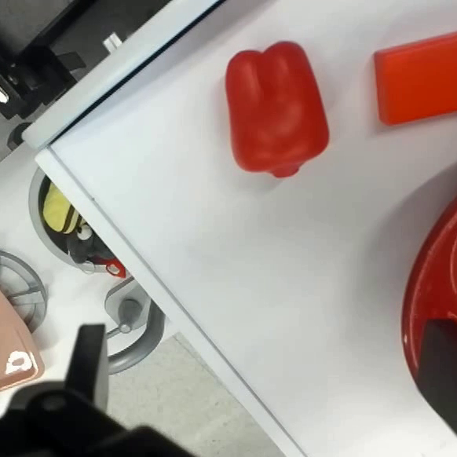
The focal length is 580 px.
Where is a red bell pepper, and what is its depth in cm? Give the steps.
Position in the image: (279, 136)
Edges: (259, 52), (289, 175)
Apparent size = √((289 − 259)² + (175 − 52)²) = 127 px
True size ≈ 5.0 cm
Depth = focal length × true size ÷ apparent size = 580 × 5.0 ÷ 127 = 22.8 cm
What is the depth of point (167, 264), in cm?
28.6
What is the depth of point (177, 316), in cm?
29.5
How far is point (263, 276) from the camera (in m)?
0.285
